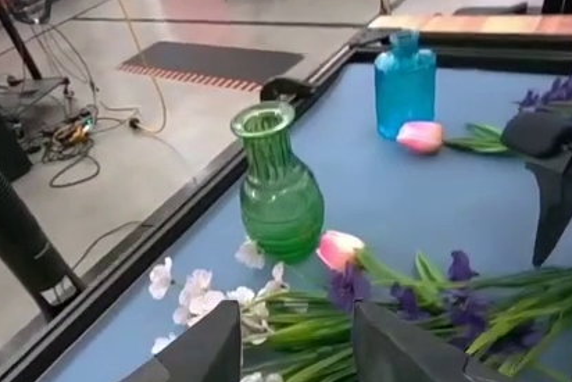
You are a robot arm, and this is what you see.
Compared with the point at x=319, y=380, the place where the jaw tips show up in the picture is higher.
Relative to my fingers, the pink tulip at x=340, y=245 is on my right.
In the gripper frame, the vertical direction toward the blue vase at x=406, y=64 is up.
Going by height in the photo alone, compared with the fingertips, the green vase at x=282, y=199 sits higher.
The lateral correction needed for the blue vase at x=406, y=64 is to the right.
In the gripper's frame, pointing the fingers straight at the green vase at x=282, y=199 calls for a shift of 10mm to the right and 38mm down.
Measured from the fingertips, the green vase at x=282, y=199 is 260mm away.
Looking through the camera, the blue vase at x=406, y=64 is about 462mm away.
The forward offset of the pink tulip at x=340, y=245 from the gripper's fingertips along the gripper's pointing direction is 248mm.
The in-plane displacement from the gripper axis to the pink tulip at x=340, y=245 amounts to 58mm to the right and 74mm down.
